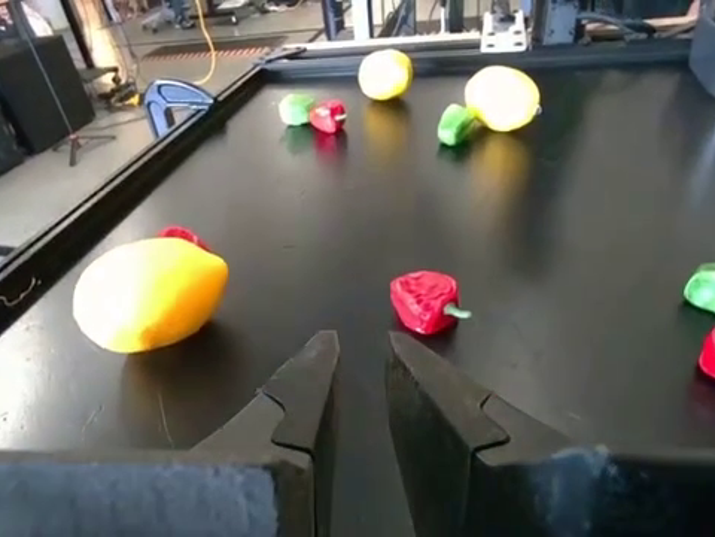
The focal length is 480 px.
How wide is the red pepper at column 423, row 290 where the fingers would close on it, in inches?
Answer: Just about 1.3 in.
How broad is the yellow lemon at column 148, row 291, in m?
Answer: Probably around 0.055 m.
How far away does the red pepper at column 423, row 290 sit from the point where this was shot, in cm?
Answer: Depth: 24.5 cm.
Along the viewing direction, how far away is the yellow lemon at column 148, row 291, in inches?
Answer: Roughly 9.4 in.
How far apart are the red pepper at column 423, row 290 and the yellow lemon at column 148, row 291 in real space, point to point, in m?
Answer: Straight line: 0.138 m.
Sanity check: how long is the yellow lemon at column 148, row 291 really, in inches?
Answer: Around 3.2 in long.
